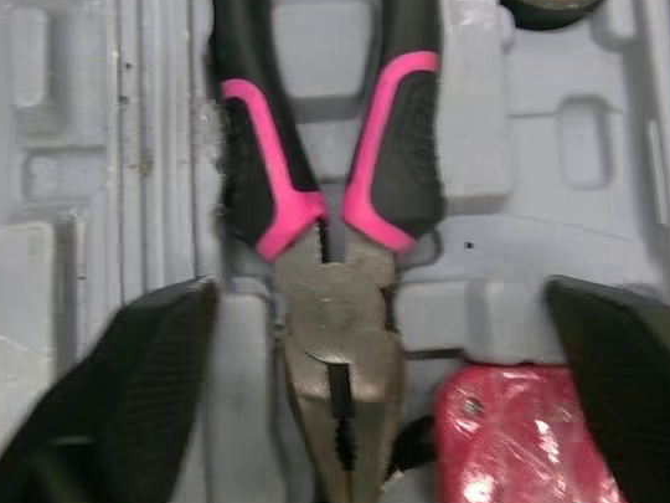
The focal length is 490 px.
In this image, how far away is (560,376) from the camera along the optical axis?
0.103 m

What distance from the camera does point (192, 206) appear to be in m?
0.112

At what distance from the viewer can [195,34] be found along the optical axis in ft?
0.370

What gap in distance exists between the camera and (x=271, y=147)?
10.7cm

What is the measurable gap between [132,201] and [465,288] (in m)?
0.078

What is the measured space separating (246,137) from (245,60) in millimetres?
18

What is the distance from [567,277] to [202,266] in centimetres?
8.2

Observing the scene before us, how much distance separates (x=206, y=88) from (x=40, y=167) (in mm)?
46

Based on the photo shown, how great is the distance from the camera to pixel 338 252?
113 mm

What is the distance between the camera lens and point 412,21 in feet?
0.344

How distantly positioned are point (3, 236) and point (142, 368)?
6.5cm

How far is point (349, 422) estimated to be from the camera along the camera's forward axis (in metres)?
0.104

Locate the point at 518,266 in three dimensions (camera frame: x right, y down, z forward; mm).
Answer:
(44, 4, 116)

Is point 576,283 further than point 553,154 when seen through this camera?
No

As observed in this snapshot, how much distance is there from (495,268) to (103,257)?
9.1cm

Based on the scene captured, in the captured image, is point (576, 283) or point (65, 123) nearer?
point (576, 283)

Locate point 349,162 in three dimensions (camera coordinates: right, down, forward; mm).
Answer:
(4, -22, 120)

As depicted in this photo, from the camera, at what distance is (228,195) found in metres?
0.111

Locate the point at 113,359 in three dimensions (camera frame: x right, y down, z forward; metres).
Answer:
(-0.031, 0.015, 0.068)

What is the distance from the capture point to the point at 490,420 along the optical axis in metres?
0.103
